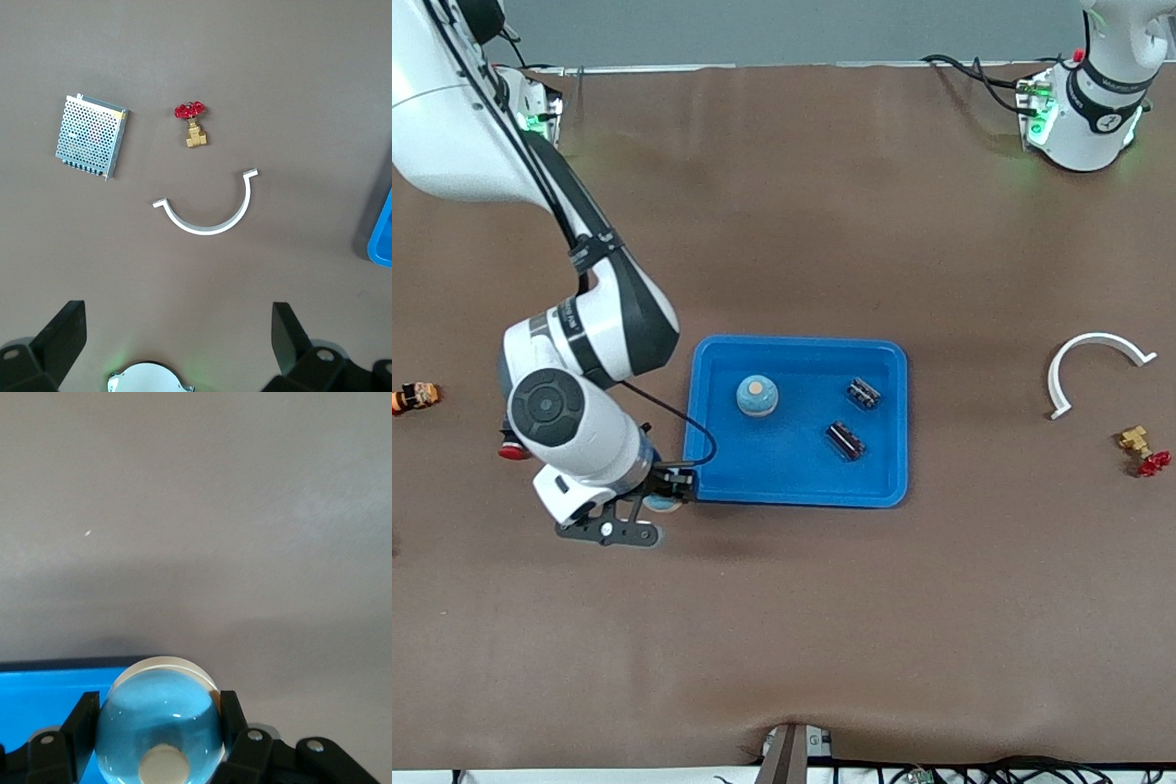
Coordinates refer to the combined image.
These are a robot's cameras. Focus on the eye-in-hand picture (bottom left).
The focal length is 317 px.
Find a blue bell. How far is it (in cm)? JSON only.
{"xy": [158, 727], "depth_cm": 12.4}
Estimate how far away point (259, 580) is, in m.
0.242
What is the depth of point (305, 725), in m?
0.252
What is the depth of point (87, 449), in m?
0.244
